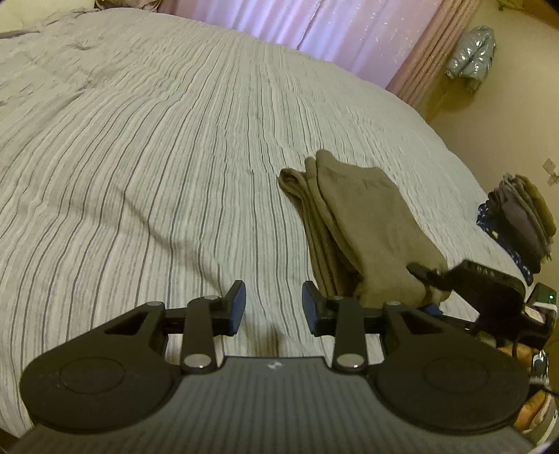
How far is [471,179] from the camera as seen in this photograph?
3.163 ft

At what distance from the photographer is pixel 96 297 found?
0.159m

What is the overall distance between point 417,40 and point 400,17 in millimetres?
234

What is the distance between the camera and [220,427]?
42 millimetres

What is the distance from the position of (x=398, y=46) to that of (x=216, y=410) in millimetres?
2234

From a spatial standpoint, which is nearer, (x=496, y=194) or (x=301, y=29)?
(x=496, y=194)

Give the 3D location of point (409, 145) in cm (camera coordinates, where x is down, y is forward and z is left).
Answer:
(-26.8, 77.8, -45.1)

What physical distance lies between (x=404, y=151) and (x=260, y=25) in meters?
1.422

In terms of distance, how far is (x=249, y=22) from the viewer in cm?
138.2

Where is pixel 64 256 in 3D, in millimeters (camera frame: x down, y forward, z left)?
(27, 167, 177)

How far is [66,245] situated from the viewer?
17.4 centimetres

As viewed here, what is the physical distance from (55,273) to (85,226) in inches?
2.05

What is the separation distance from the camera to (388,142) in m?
0.685

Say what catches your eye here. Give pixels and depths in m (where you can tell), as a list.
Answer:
- folded olive-brown garment (360, 223)
- striped grey bedspread (146, 147)
- silvery jacket (471, 56): 1.315 m

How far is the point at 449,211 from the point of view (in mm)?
565

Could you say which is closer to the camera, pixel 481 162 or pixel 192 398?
pixel 192 398

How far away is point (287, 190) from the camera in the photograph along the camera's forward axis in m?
0.310

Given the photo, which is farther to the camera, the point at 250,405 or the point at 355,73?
the point at 355,73
